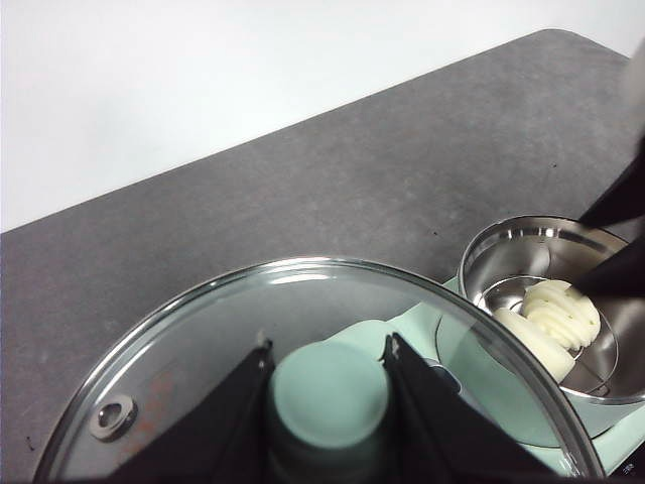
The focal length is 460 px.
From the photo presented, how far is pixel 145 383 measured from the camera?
0.155 m

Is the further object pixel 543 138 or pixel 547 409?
pixel 543 138

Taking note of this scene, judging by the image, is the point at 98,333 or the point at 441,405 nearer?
the point at 441,405

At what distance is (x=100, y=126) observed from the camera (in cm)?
54.4

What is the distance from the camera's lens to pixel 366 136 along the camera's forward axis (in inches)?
26.76

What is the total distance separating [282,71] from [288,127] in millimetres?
88

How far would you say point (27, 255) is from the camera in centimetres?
53.4

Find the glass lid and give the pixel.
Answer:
[201,352]

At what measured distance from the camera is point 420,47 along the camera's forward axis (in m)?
0.749

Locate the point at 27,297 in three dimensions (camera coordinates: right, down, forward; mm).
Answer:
(-325, 60, 495)

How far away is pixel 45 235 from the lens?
1.820ft

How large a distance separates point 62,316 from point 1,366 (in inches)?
2.73

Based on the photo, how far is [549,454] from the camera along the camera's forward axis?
0.143 metres

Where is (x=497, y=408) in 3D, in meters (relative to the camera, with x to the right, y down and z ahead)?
(0.060, 0.060, 0.165)

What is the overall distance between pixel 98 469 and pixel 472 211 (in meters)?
0.520

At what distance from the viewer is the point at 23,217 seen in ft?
1.853

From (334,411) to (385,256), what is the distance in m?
0.439

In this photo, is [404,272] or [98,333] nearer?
[404,272]
